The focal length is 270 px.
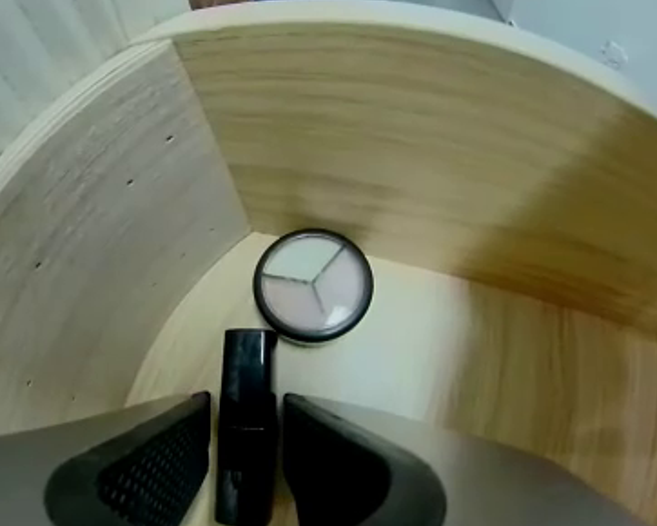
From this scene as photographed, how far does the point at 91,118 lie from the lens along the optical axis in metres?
0.048

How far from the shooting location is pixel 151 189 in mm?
74

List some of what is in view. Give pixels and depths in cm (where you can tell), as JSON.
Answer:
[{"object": "pale wood drawer", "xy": [451, 135], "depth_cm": 6.7}, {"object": "black tube", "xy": [245, 432], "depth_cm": 9.2}, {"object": "round compact", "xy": [314, 287]}]

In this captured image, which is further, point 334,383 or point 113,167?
point 334,383

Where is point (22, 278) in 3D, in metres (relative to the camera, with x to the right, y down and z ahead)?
(-0.081, 0.004, 0.044)

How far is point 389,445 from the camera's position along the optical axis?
2.55 inches

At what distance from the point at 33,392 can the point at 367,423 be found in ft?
0.364

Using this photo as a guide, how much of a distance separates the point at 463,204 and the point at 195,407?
0.375 ft

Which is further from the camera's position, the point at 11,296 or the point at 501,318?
the point at 501,318

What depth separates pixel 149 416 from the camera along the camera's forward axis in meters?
0.068

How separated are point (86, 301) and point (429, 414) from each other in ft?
0.425

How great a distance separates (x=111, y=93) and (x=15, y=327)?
0.240ft

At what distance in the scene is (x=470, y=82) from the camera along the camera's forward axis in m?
0.054

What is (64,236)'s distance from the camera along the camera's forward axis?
0.176 feet

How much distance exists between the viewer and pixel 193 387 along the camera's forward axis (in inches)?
3.77

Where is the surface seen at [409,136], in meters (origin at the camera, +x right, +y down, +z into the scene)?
(0.022, -0.033, 0.071)

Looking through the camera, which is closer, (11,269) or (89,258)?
(11,269)

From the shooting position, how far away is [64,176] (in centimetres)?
4.8
